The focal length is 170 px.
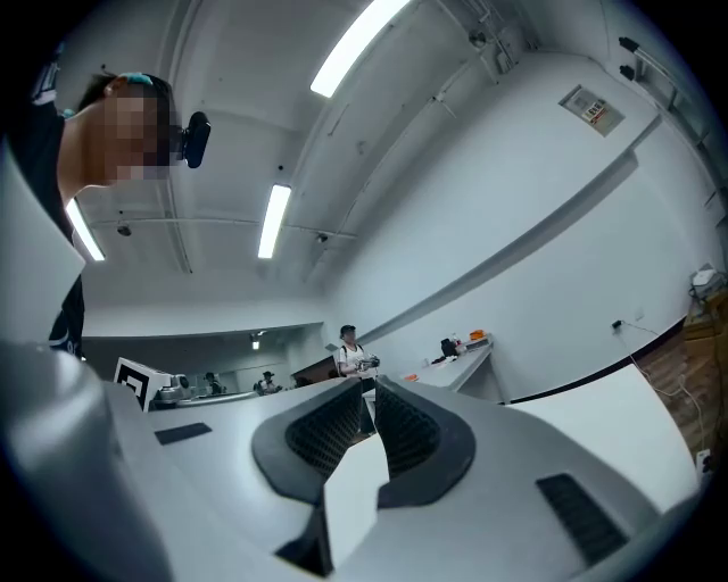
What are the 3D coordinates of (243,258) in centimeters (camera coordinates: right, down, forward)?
(-234.1, -62.5, 290.5)

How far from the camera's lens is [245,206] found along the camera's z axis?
6.666ft

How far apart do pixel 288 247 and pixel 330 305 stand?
152.9cm

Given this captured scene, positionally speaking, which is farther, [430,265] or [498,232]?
[430,265]

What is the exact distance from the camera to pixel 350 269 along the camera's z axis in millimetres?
3110

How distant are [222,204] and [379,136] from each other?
227.5 cm

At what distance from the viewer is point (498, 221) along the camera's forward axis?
1282mm

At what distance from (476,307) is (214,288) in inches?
160.69

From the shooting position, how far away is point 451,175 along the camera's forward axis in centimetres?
158.0

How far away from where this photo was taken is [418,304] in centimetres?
204.6

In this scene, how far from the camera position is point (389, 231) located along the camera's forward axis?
2.346m

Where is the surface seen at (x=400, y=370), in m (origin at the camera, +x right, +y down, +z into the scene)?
(0.529, 1.173, 2.393)

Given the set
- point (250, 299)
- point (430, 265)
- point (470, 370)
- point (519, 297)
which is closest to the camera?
point (470, 370)

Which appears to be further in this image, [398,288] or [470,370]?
[398,288]

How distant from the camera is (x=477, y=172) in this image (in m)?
1.357

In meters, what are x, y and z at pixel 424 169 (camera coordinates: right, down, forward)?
(0.740, -1.503, 1.820)

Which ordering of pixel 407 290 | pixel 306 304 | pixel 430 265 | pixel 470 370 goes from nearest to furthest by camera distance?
pixel 470 370, pixel 430 265, pixel 407 290, pixel 306 304

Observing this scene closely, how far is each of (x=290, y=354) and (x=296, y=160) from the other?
5.674 m

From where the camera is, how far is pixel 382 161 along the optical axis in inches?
70.21

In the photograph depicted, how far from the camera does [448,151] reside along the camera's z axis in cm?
154.6

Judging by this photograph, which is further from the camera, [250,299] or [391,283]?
[250,299]

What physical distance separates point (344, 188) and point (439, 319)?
7.289ft

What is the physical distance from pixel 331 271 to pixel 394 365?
2.295 meters
